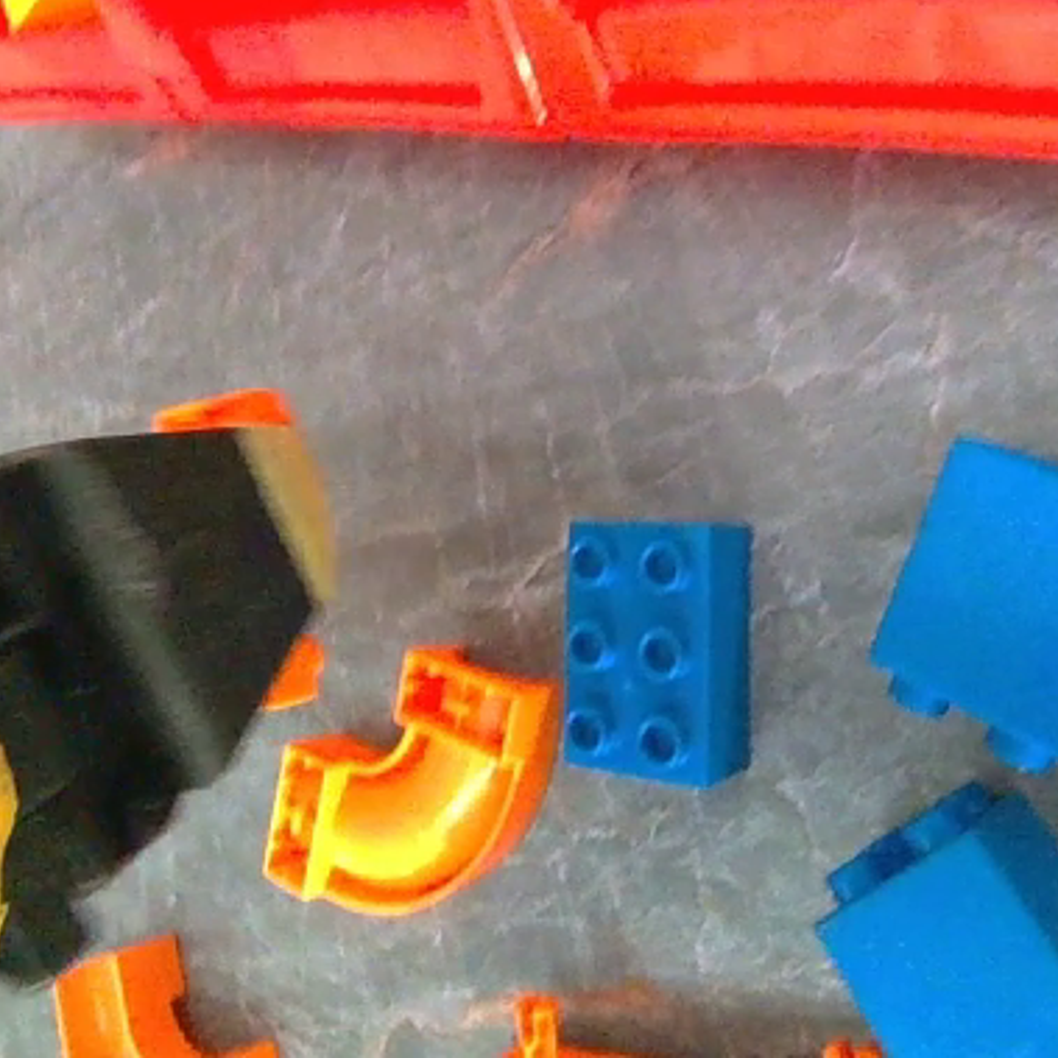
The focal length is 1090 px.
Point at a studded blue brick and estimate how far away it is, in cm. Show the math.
Location: (654, 590)
Opposite edges: (656, 779), (660, 522)
Size in pixels = √((660 − 656)² + (779 − 522)²) = 257 px
Real size ≈ 4.7 cm
Depth = focal length × real size ÷ size in pixels = 1090 × 4.7 ÷ 257 = 19.9 cm
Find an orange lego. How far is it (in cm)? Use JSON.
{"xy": [375, 833], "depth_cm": 24.7}
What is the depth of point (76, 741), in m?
0.163
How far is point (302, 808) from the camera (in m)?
0.257
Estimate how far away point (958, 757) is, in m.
0.191
